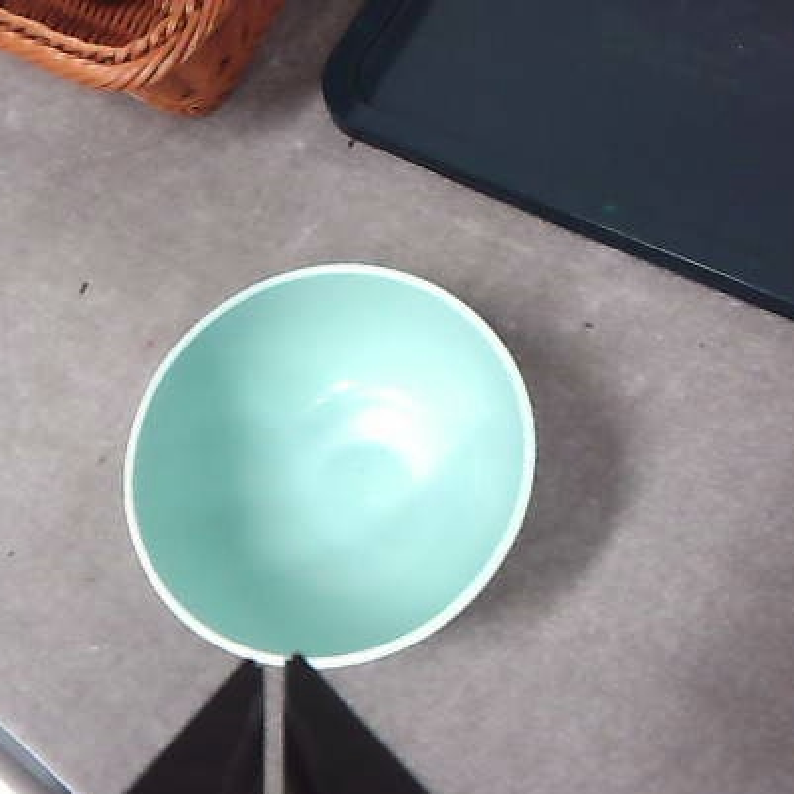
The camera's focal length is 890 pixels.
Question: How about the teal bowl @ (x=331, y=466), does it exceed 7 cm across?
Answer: Yep

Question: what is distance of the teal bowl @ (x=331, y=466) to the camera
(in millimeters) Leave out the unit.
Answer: 303

